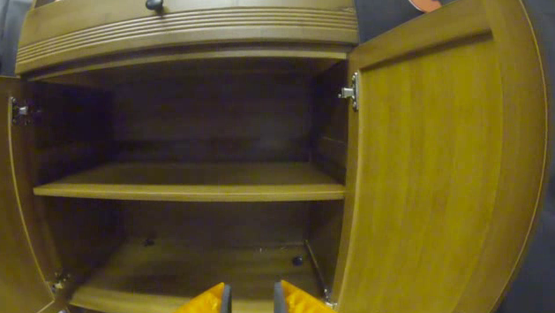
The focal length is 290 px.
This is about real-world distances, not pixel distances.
Can you estimate how far the spot at pixel <213, 127> is from the spot at pixel <435, 230>? -> ~23.0 in
What's the z-distance of the spot at pixel <271, 187> from the camera? -> ~16.2 in
Need depth of the spot at pixel <435, 230> from the camera. -> ~7.8 in
Guess how far the spot at pixel <359, 202> is from the lens. -> ~14.5 in
